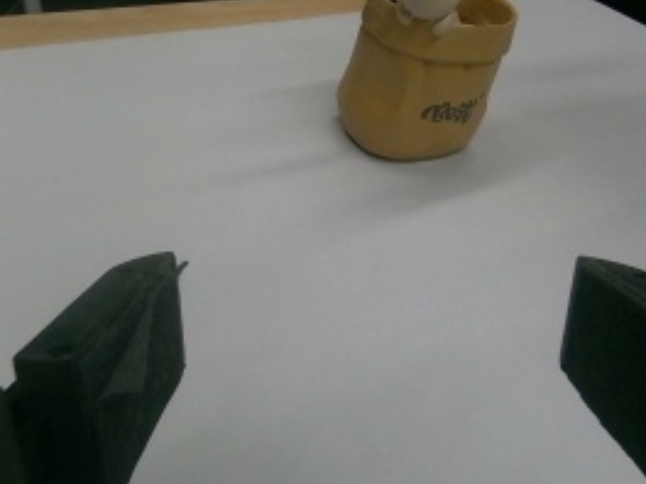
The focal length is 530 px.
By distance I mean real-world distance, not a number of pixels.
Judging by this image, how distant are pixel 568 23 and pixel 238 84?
0.365 m

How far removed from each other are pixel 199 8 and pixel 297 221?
30.7 centimetres

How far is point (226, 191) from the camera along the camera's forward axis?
0.260 meters

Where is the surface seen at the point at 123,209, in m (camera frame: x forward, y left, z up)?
(0.240, 0.091, 0.015)

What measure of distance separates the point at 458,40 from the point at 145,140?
6.56 inches

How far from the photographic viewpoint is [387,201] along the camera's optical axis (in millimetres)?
275

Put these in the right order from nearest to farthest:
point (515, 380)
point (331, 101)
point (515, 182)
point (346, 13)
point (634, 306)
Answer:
point (634, 306) < point (515, 380) < point (515, 182) < point (331, 101) < point (346, 13)

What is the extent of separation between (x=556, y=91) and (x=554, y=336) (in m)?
0.248

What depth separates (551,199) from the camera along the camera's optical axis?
299 millimetres

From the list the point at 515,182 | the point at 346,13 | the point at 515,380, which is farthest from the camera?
the point at 346,13

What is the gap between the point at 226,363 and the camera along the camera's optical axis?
190mm

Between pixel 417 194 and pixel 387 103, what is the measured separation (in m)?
0.050

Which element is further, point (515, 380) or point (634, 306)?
point (515, 380)

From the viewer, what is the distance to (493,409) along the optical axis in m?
0.193

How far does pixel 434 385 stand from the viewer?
0.645 feet

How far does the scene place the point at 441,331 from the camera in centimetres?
21.6

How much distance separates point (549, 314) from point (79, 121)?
0.256 m

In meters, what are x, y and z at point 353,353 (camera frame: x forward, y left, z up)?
(0.201, -0.012, -0.043)

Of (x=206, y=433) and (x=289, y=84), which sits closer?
(x=206, y=433)

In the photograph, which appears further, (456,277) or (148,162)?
(148,162)

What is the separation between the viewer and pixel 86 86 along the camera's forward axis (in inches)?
12.26

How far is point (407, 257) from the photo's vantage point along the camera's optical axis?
0.246 meters

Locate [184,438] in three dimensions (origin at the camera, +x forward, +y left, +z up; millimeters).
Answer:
(167, 44, -63)
